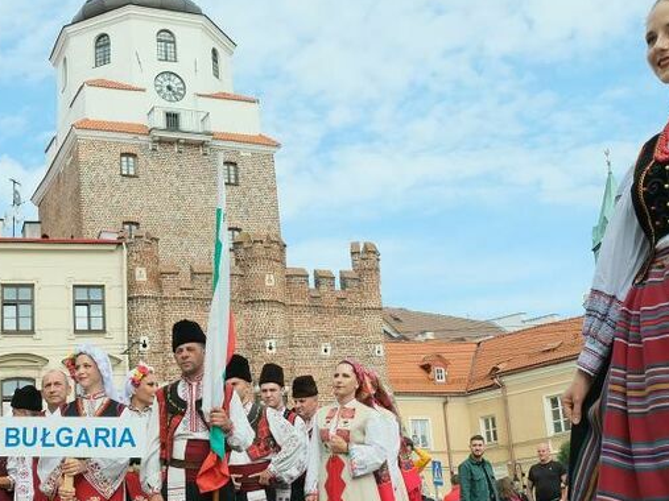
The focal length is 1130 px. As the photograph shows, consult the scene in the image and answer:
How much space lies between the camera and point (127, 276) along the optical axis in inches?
1698

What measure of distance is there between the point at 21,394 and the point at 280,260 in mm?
39124

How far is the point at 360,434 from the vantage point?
893cm

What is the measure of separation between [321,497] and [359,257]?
136 ft

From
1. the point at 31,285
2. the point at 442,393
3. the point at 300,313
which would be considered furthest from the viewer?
the point at 442,393

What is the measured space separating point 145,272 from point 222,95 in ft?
44.0

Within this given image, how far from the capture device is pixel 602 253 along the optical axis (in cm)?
382

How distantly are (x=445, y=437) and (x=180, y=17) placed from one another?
80.5 ft

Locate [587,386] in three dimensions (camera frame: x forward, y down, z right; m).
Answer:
(3.63, 0.44, 0.80)

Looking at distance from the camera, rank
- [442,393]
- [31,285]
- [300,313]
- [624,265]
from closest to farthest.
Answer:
[624,265], [31,285], [300,313], [442,393]

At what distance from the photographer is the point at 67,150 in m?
52.1

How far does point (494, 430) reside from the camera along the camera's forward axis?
5549 cm

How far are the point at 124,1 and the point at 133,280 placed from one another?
17.1m

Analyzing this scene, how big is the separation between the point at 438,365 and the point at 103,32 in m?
23.8

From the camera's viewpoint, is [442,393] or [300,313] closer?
[300,313]

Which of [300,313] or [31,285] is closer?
[31,285]

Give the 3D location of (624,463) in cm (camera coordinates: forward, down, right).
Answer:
(330, 62, 83)

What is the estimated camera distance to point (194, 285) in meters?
45.9

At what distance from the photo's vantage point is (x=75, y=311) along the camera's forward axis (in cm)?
3944

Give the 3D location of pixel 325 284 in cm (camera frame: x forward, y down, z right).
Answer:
(4902, 147, -44)

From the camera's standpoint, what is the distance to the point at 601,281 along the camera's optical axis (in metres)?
3.76

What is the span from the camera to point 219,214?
784 centimetres
